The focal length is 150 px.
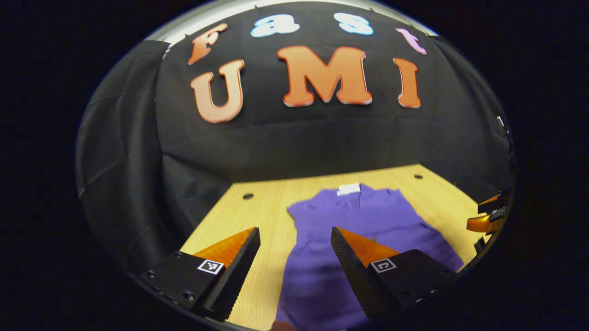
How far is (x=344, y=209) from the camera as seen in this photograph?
0.50m

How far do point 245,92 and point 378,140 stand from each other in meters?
0.67

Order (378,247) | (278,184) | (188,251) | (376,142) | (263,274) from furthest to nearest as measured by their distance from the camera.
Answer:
(278,184) → (376,142) → (188,251) → (263,274) → (378,247)

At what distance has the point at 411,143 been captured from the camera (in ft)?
1.99

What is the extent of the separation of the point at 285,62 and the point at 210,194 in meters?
0.98

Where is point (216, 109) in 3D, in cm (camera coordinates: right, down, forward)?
(-37.6, -32.6, 58.3)

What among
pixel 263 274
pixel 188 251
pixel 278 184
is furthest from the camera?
pixel 278 184

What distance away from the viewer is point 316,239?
0.39 meters

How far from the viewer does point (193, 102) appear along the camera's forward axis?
0.56 m

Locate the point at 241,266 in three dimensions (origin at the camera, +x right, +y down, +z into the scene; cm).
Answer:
(-3.9, 8.1, 7.9)

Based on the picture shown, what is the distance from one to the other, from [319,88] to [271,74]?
0.21 meters

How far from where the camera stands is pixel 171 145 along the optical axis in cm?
69.4

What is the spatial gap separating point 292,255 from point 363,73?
0.79 metres

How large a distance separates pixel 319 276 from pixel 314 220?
231 millimetres

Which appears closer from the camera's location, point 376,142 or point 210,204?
point 376,142

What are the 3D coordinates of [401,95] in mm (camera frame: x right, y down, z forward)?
(504, -393, 470)

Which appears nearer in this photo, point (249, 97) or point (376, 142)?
point (249, 97)

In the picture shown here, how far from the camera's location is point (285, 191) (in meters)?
0.70

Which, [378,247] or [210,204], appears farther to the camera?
[210,204]

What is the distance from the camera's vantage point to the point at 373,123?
1.896ft

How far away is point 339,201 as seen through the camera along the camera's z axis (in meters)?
0.55

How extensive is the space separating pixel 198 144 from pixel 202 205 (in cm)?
46.3

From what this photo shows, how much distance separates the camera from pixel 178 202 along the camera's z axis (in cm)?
71.7
